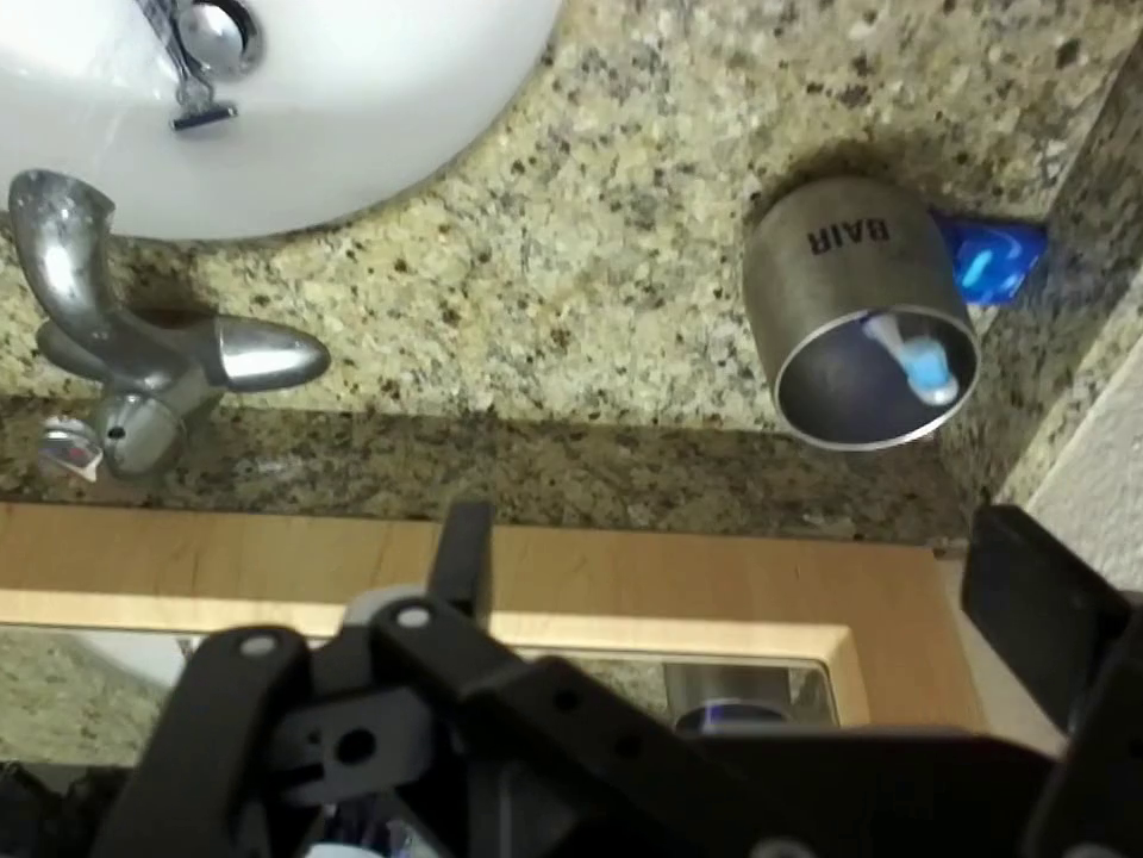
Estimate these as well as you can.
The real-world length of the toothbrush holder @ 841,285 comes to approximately 12 centimeters.
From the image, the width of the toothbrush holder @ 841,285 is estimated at 8 centimeters.
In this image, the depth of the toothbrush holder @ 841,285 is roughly 33 centimeters.
